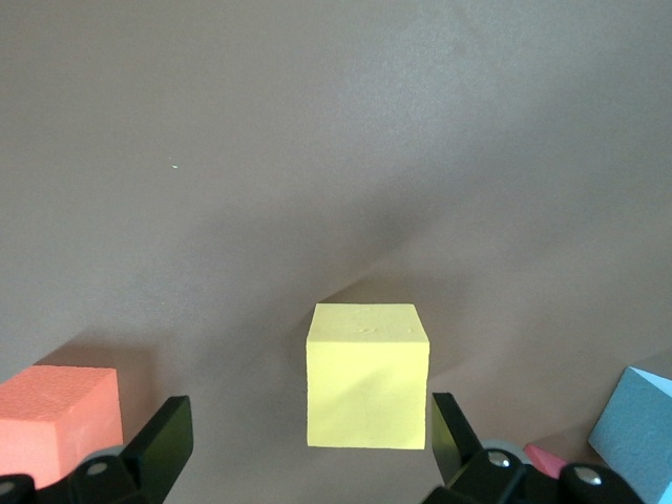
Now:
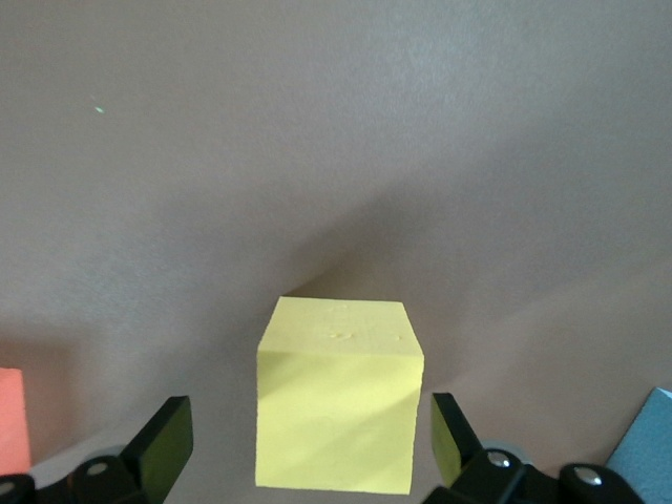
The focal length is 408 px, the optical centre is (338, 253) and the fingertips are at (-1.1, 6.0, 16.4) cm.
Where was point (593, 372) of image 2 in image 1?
[575, 355]
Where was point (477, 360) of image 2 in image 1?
[476, 348]
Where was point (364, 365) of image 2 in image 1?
[385, 350]
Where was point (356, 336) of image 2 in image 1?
[378, 330]
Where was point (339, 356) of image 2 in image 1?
[366, 344]
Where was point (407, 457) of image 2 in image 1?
[421, 419]
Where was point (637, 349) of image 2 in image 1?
[610, 334]
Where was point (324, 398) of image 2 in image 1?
[356, 376]
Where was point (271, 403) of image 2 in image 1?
[317, 382]
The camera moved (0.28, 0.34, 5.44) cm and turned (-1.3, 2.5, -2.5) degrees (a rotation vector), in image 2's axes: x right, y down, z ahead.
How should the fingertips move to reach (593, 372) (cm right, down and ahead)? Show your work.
Same point in image 1: (575, 355)
Lens distortion: small
With the camera's turn undone = (575, 355) rotated by (1.3, -2.5, 2.5) degrees = (546, 352)
Parallax in x = 546 - 593 = -47 px
Pixels from centre = 546 - 338 = 208 px
Depth = (focal length × move right - pixels from centre × move ahead) / parallax = (408 × 0.28 - 208 × 5.44) / (-47) = (114.24 - 1131.52) / (-47) = -1017.28 / (-47) = 21.6 cm
Right of the camera ≈ 13.7 cm
Down from the camera ≈ 6.4 cm
From the fingertips = (right, down, depth) - fingertips = (13.7, 6.4, 21.6) - (-1.1, 6.0, 16.4) = (14.8, 0.4, 5.2) cm
Between the fingers? no
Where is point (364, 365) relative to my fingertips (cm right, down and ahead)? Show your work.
Same point in image 1: (385, 350)
Lens distortion: small
With the camera's turn undone = (385, 350) rotated by (1.3, -2.5, 2.5) degrees = (363, 341)
Parallax in y = 341 - 365 = -24 px
Pixels from centre = 341 - 253 = 88 px
Depth = (focal length × move down - pixels from centre × move ahead) / parallax = (408 × 0.34 - 88 × 5.44) / (-24) = (138.72 - 478.72) / (-24) = -340 / (-24) = 14.2 cm
Right of the camera = (x - centre x) × depth / focal length = (364 - 338) × 14.2 / 408 = 0.9 cm
Down from the camera = (y - centre y) × depth / focal length = (365 - 253) × 14.2 / 408 = 3.9 cm
From the fingertips = (right, down, depth) - fingertips = (0.9, 3.9, 14.2) - (-1.1, 6.0, 16.4) = (2.0, -2.1, -2.2) cm
Between the fingers? no
